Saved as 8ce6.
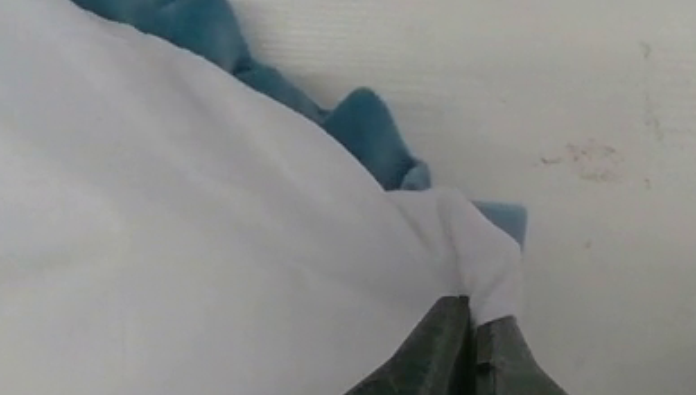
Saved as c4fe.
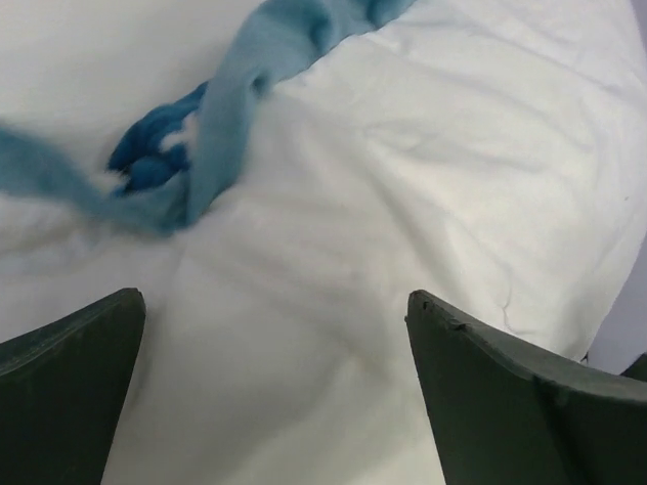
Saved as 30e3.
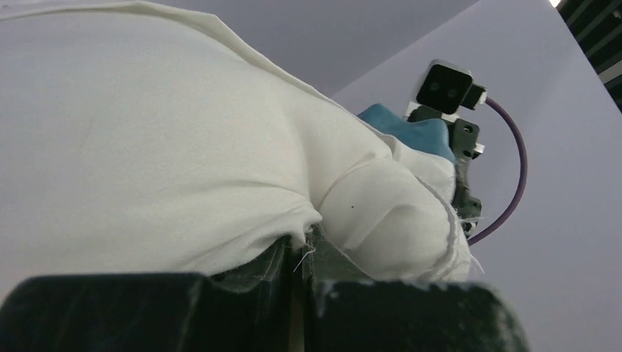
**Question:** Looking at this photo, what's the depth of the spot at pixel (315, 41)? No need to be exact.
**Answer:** 63cm.

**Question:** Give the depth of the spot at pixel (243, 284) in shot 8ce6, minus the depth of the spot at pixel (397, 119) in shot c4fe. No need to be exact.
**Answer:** 10cm.

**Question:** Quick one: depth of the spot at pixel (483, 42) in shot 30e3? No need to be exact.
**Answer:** 75cm.

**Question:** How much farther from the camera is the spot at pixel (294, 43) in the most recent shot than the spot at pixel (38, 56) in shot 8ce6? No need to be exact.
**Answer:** 32cm.

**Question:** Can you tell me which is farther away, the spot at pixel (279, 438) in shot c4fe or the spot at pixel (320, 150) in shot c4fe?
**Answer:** The spot at pixel (320, 150) in shot c4fe.

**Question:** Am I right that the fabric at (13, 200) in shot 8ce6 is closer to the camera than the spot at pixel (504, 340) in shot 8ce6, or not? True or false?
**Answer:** False.

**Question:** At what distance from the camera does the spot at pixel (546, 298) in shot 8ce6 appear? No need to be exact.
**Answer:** 34cm.

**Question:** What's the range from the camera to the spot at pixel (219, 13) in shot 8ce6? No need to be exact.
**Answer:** 32cm.

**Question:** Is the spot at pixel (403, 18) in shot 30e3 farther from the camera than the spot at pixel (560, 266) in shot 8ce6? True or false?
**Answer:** True.

